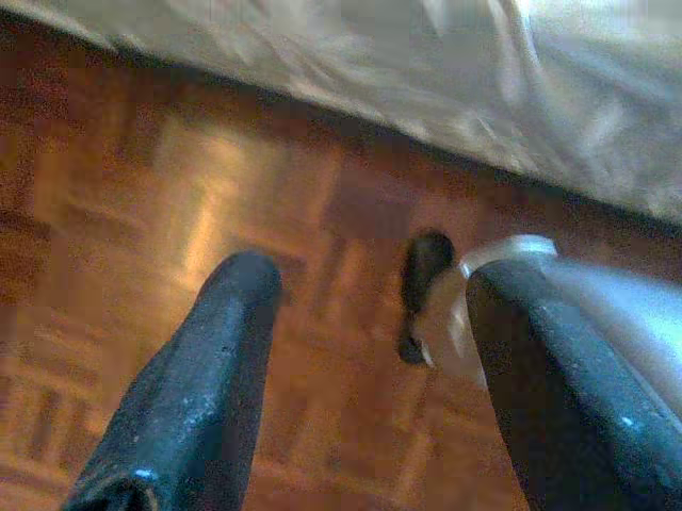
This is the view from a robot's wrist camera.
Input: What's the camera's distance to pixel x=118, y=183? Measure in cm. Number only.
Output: 64.0
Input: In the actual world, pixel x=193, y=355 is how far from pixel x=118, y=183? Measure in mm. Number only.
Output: 670
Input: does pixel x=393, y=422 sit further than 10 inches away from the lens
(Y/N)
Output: Y
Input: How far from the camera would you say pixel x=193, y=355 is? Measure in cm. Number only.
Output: 6.2
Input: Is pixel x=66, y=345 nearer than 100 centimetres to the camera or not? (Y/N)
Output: Y
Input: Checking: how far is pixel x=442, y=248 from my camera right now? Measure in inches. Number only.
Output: 25.6
